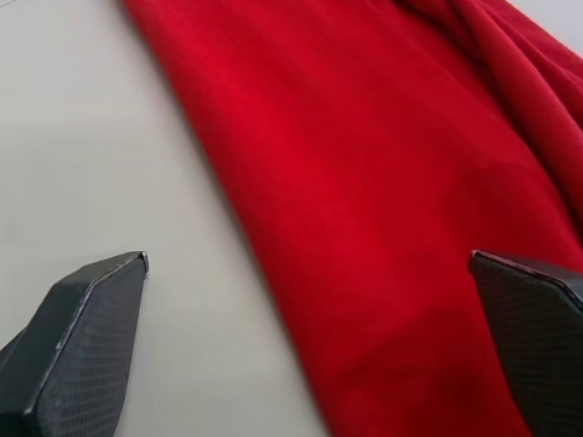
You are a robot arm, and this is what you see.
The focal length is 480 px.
3D dist point (x=557, y=82) to point (x=176, y=161) ... 12 cm
point (x=298, y=280)–point (x=192, y=427) distance ... 4 cm
point (x=450, y=89)–point (x=98, y=304) distance ... 12 cm
lens-to-point (x=98, y=304) distance ... 7 cm
farther from camera (point (x=192, y=427) vs point (x=176, y=161)) ... Point (x=176, y=161)
more distant of point (x=298, y=280) / point (x=557, y=82) ... Point (x=557, y=82)
